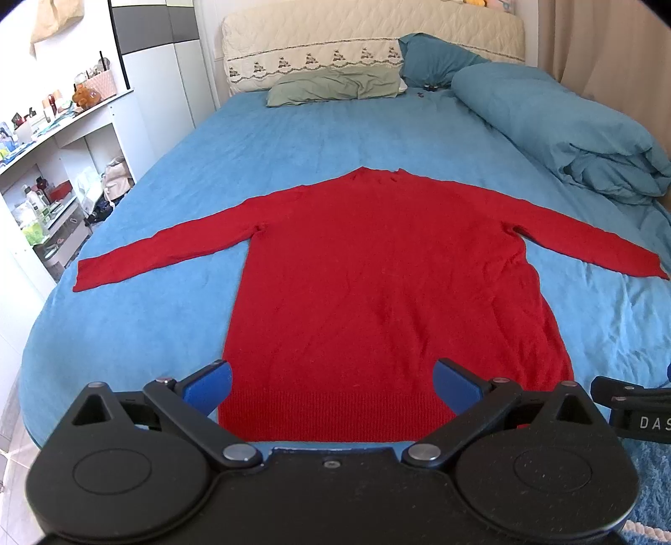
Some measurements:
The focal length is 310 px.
**the depth at the surface at (248, 426)? A rough figure will do. Reply in plain English.**
Approximately 0.29 m.

**distance from camera to the surface at (214, 39)? A rough figure will do. Reply in plain English.**
Estimated at 1.40 m.

**Compute the depth of the surface at (511, 528) in camera coordinates. A rough figure will do. Reply in plain English.**
Estimated at 0.04 m.

**What's the depth of the surface at (108, 353) in this frame? A rough figure will do. Reply in plain English.**
The depth is 0.37 m.

